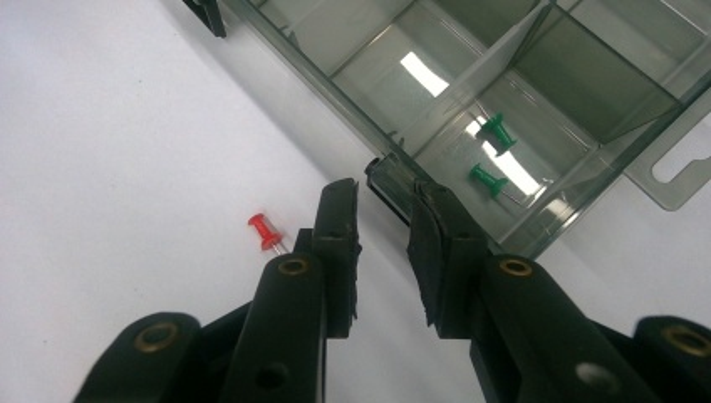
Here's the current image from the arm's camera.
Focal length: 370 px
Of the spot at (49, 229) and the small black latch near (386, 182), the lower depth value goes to the small black latch near (386, 182).
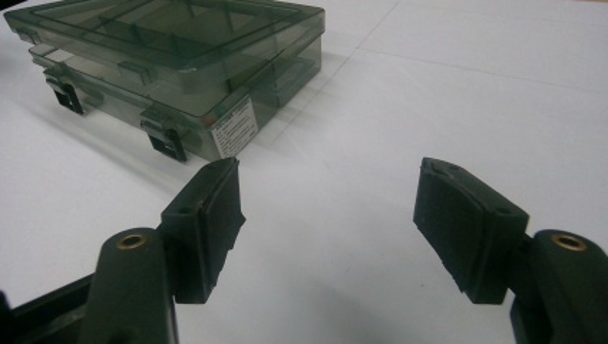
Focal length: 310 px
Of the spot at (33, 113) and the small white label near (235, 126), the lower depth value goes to the small white label near (235, 126).
